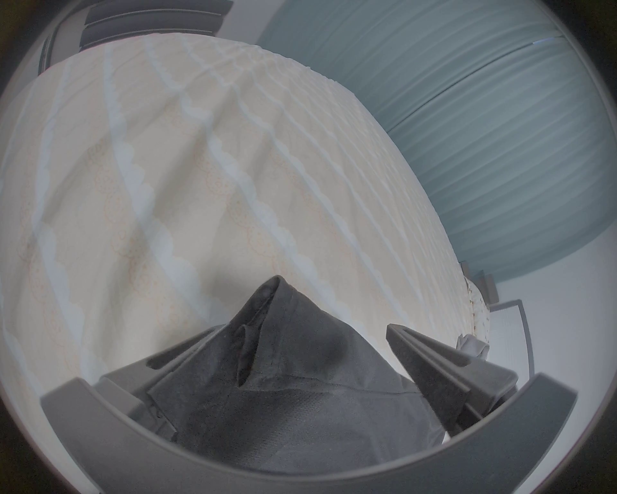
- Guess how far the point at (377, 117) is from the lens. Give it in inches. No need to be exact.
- 39 inches.
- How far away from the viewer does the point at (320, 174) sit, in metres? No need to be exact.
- 0.20 metres.
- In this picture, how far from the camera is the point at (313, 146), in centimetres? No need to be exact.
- 22 centimetres.
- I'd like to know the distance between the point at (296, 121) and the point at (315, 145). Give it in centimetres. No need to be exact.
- 5 centimetres.
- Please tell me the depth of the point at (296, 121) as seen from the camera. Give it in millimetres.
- 217 millimetres.
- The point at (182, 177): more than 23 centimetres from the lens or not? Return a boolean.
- False
